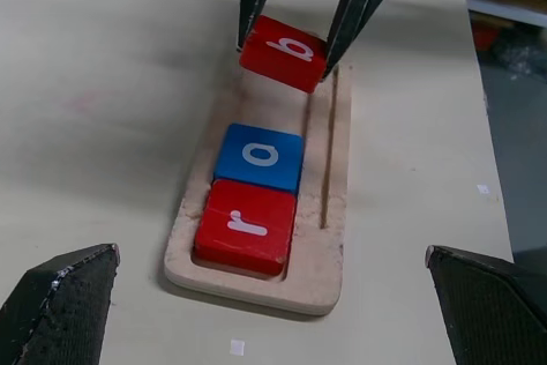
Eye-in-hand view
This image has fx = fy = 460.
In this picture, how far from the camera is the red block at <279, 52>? around 15.4 centimeters
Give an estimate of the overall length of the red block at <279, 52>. around 2.8 centimeters
